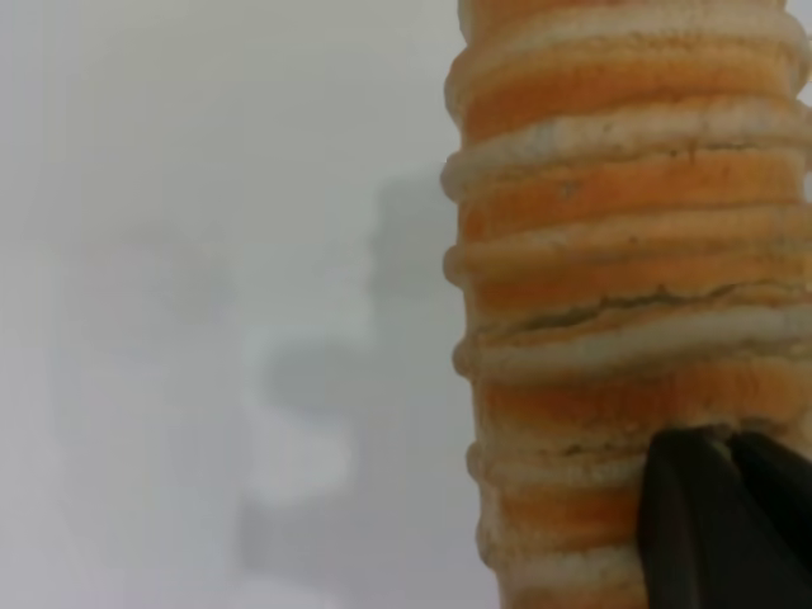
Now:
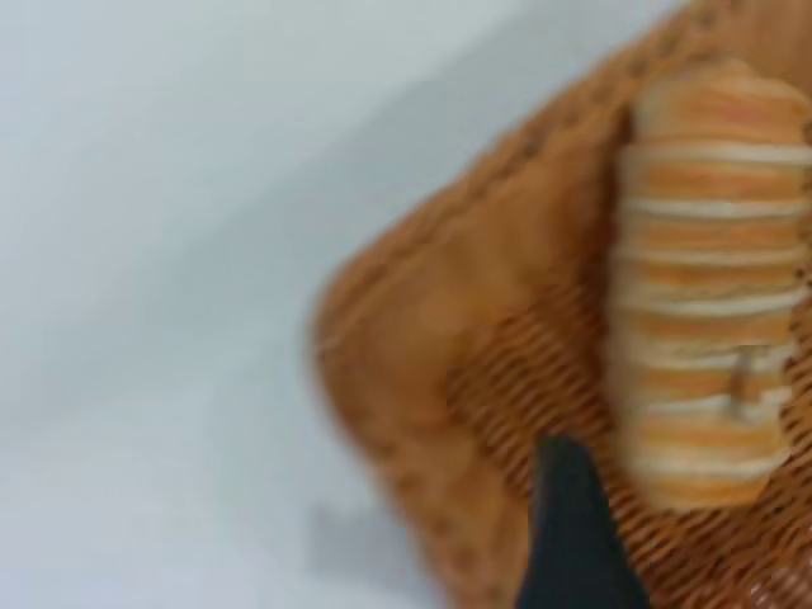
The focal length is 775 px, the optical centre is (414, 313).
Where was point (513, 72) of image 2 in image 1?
out of view
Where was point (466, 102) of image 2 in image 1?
out of view
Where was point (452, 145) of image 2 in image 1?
out of view
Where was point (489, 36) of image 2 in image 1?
out of view
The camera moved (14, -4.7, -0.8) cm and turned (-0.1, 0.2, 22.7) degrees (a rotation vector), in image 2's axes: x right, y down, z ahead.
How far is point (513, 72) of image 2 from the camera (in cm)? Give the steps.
Same point in image 1: out of view, so can't triangulate
Estimated depth ~ 33.9 cm
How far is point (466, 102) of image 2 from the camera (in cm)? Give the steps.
Same point in image 1: out of view, so can't triangulate
Estimated depth ~ 33.7 cm
